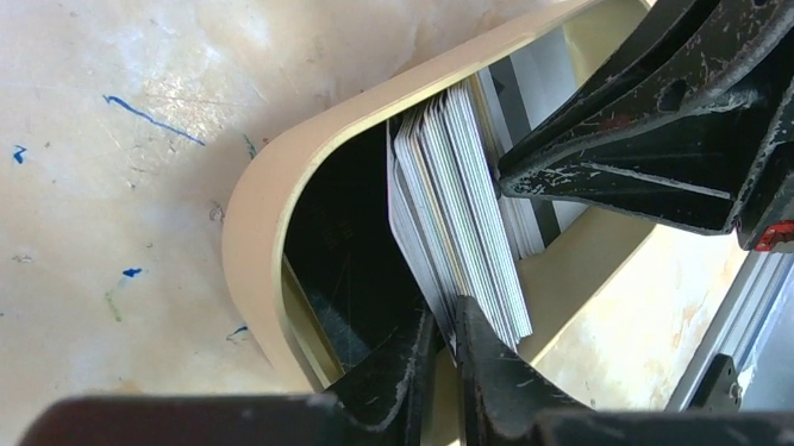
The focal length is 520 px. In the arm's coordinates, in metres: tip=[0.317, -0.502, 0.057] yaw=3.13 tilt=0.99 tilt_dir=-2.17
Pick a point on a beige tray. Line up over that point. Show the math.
Beige tray: pixel (270, 283)
Going straight down, the gripper lands at: (441, 307)
Gap right in the image ≈ -0.053 m
Gap up in the image ≈ 0.013 m
Image right, in the arm's axes = (cos(yaw), sin(yaw)) = (cos(3.13), sin(3.13)) = (-1.000, 0.012)
Image up, in the arm's axes = (-sin(yaw), cos(yaw)) = (-0.012, -1.000)
Move = gap right * image right + gap up * image up = -0.053 * (-1.000, 0.012) + 0.013 * (-0.012, -1.000) = (0.053, -0.014) m
New position = tip + move = (0.317, -0.502) + (0.053, -0.014) = (0.370, -0.516) m
Length of the move = sqrt(0.053^2 + (-0.014)^2) = 0.055 m
Lined up before moving (within 0.02 m)? 0.055 >= 0.02, so no
